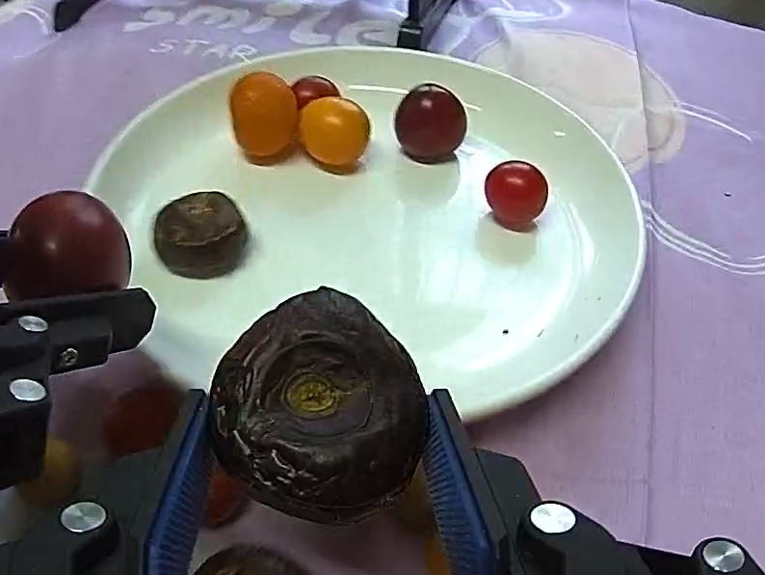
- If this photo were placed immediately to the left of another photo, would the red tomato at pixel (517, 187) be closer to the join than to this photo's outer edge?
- yes
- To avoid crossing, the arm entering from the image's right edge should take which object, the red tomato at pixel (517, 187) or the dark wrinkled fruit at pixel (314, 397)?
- the red tomato
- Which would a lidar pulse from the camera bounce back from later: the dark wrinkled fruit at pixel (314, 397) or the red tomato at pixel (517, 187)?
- the red tomato
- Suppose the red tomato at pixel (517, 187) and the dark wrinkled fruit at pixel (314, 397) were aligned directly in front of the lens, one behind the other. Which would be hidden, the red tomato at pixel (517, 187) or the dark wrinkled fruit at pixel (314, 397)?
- the red tomato
